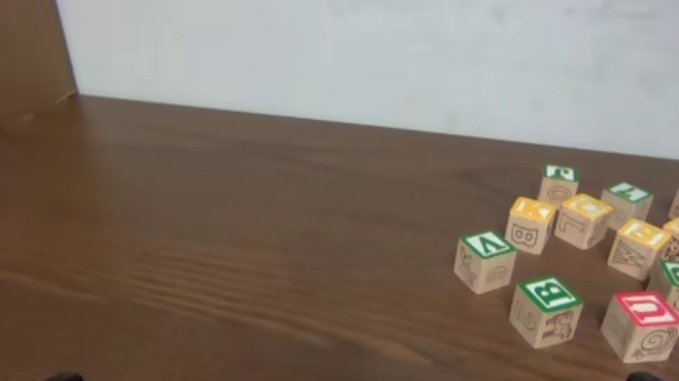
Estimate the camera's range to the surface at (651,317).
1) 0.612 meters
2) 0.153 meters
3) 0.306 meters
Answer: 3
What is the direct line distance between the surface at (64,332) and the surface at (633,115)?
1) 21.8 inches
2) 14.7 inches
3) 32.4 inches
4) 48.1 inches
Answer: 1
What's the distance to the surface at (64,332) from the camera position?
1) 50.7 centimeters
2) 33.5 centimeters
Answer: 2
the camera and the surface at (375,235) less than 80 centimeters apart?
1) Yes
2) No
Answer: 1
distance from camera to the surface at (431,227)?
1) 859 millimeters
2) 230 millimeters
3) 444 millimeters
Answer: 3
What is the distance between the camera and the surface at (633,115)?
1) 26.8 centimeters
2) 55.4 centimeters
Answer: 2
